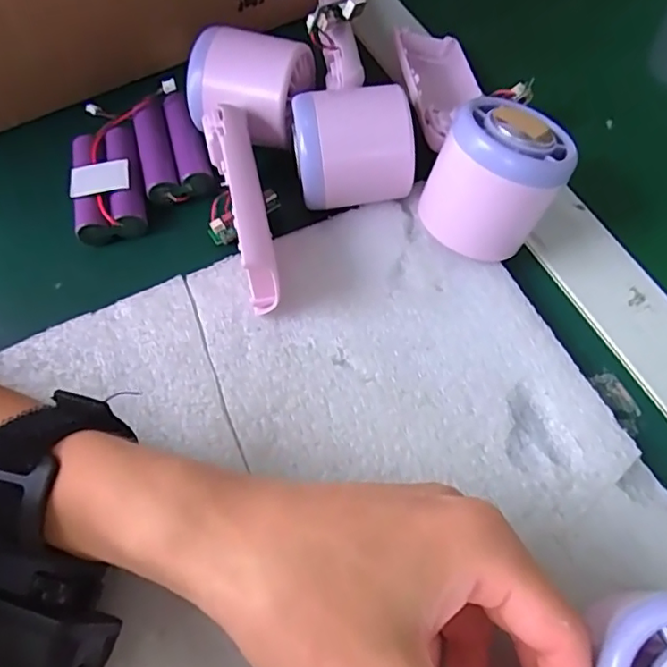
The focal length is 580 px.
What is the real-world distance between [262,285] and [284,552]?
0.128m

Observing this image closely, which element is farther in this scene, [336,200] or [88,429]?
[336,200]

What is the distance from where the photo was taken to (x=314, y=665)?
14.3cm

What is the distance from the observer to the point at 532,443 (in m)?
0.240

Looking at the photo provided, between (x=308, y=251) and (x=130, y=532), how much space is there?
0.169 metres

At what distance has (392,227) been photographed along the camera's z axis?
292 millimetres

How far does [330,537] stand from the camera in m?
0.157

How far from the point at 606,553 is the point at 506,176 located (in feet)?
0.510

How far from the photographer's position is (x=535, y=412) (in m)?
0.246

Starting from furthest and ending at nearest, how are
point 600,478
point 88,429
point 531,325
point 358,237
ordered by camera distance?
point 358,237, point 531,325, point 600,478, point 88,429

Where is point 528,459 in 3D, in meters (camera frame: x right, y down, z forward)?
(0.080, 0.052, 0.236)

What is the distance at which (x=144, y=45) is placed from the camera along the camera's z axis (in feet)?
1.646

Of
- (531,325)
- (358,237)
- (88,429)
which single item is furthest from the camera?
(358,237)

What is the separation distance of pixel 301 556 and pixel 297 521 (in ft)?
0.034

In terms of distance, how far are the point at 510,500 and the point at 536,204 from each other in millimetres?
127

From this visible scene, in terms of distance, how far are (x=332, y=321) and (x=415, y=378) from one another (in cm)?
4.7

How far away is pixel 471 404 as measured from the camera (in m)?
0.246

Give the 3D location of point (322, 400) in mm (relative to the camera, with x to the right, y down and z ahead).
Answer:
(-5, 29, 250)

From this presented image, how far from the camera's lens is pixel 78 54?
0.490 meters

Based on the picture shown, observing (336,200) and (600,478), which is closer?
(600,478)

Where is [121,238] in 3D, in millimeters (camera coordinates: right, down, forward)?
(-114, -51, 309)

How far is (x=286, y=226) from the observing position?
296 mm
